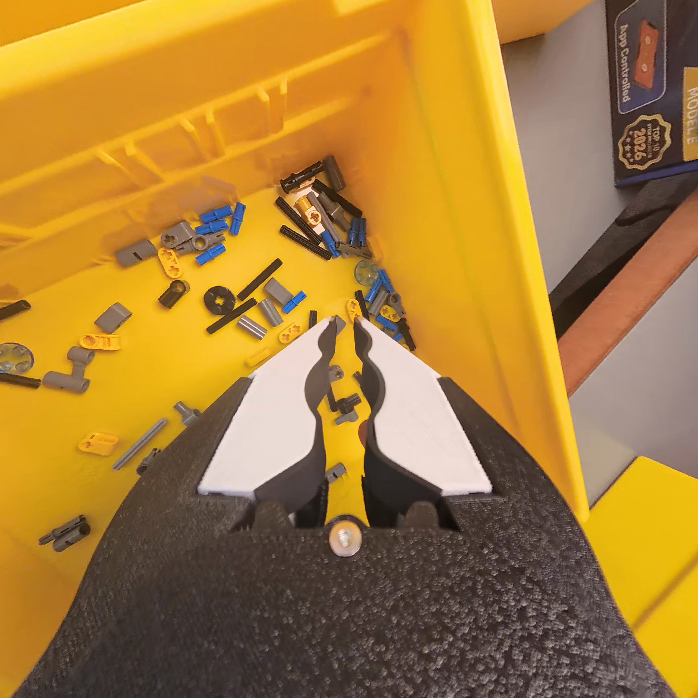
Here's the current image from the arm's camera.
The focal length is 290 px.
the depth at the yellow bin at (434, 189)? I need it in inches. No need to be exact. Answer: 4 inches.
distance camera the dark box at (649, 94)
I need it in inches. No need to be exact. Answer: 7 inches.
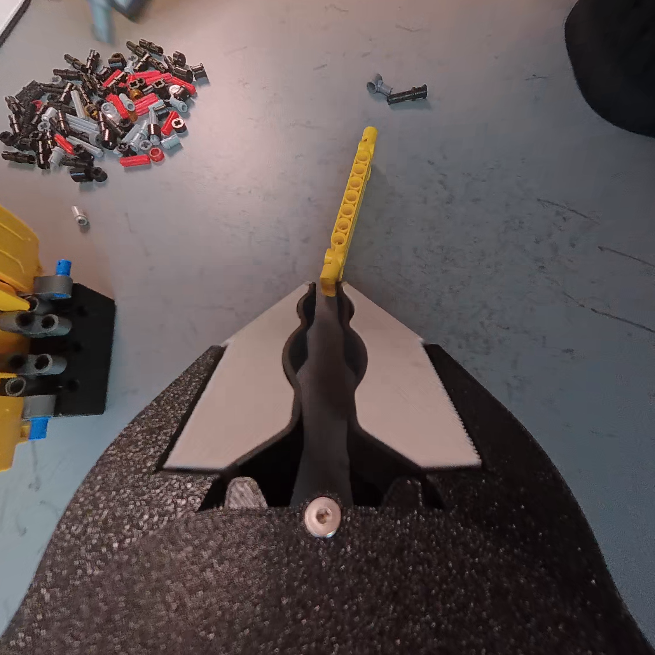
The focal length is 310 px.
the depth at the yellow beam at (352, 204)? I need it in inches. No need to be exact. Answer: 6 inches.
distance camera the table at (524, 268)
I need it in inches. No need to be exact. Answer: 6 inches.
